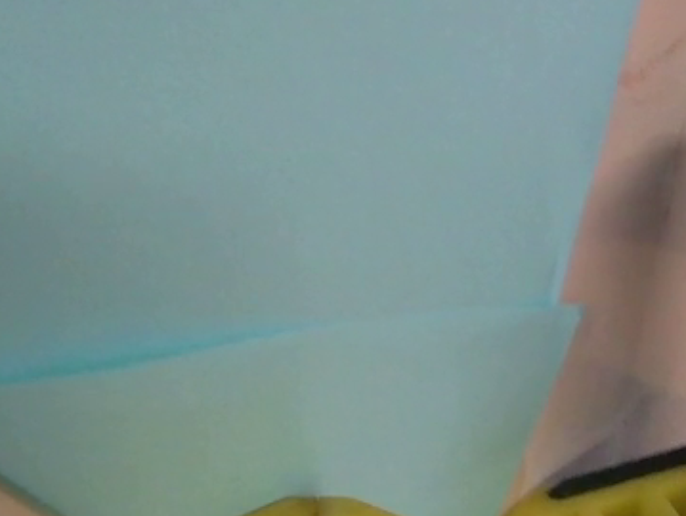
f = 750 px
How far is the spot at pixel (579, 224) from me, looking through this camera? 127 millimetres
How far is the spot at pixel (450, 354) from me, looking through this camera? 108 millimetres
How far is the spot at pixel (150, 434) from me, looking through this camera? 72 millimetres
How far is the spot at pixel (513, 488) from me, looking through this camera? 137 millimetres
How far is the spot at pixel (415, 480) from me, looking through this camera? 111 millimetres
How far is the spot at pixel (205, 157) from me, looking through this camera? 69 millimetres
